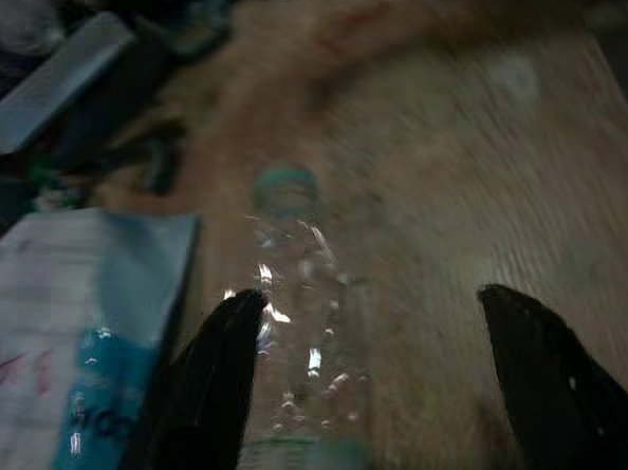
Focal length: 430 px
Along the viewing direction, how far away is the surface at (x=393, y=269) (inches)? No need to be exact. Around 8in.
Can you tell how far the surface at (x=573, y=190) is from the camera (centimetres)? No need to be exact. The surface at (x=573, y=190) sits about 18cm away.
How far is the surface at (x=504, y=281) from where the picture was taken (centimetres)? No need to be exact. I'd say 18cm.
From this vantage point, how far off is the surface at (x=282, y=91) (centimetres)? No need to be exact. It's about 29cm away.
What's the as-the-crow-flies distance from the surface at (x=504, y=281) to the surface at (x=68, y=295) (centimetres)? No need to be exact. That's roughly 21cm.
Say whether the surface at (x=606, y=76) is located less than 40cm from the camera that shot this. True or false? True
